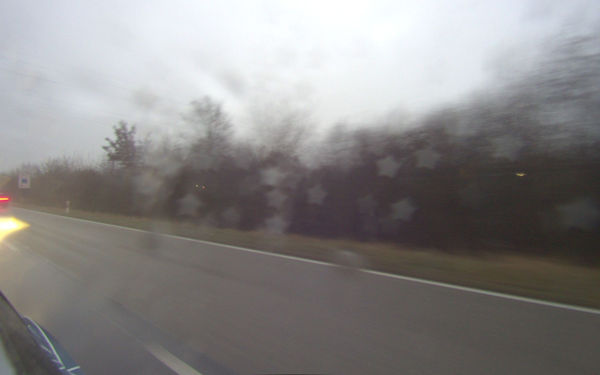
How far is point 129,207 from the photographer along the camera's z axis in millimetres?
24240

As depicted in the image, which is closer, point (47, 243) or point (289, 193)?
point (47, 243)

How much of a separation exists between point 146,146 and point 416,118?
19104 millimetres

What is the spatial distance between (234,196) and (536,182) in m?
11.7

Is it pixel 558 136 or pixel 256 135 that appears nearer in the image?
pixel 558 136

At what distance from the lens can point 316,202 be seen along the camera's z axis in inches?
475

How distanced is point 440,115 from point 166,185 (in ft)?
57.9

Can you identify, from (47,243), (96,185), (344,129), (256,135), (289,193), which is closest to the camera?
(47,243)

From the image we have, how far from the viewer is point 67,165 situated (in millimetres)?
41599

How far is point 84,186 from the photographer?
34.2m

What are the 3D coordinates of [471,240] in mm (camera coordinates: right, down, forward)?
(5083, 1521, 9021)

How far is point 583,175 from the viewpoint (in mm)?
7295

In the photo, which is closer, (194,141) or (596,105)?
(596,105)

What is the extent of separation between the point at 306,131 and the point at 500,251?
9742mm

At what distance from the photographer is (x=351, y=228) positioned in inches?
444

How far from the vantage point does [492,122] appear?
29.8 ft

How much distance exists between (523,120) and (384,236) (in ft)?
16.5

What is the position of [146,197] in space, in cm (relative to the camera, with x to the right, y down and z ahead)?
(-1109, 84, 2328)

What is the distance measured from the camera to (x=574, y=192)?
24.9 ft

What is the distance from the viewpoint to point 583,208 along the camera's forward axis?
7303 millimetres

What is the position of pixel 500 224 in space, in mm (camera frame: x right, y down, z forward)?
(5481, 983, 8316)

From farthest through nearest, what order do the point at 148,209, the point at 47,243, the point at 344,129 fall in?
the point at 148,209 → the point at 344,129 → the point at 47,243

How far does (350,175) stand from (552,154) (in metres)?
6.04
